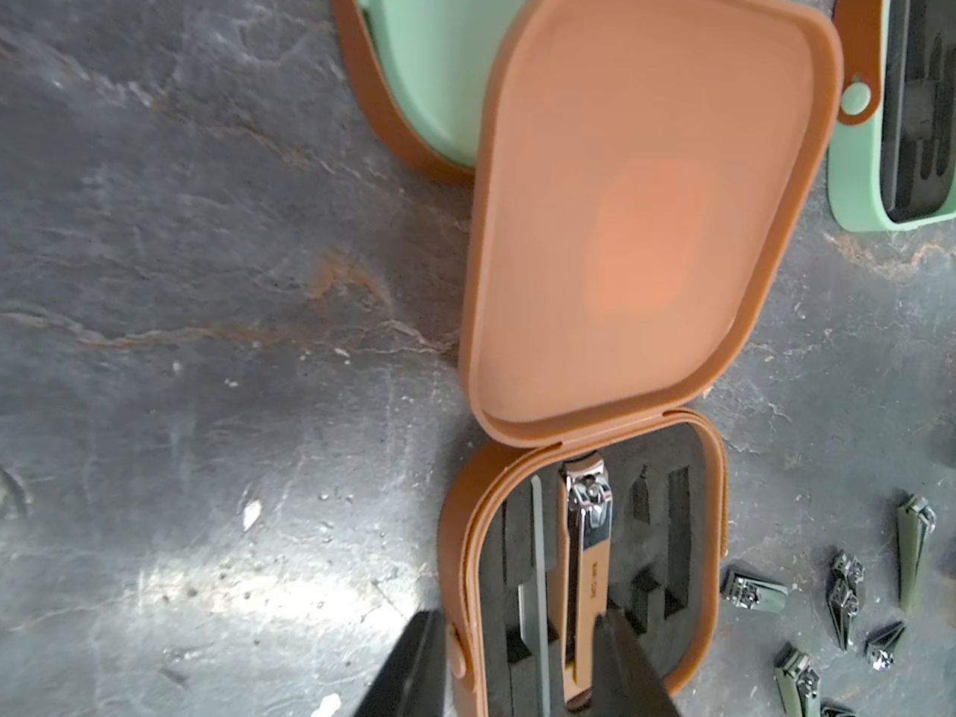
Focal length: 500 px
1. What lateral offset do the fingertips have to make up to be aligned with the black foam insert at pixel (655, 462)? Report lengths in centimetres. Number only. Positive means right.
5.0
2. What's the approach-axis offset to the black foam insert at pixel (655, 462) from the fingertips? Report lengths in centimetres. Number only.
7.9
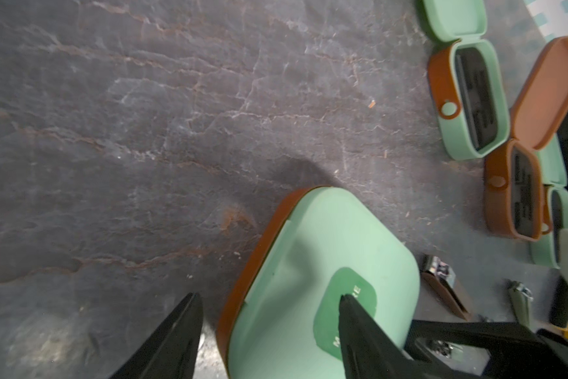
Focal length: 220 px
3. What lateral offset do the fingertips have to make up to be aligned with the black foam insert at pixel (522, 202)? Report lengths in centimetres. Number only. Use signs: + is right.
31.3
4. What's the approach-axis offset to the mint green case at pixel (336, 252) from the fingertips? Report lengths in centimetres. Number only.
2.4
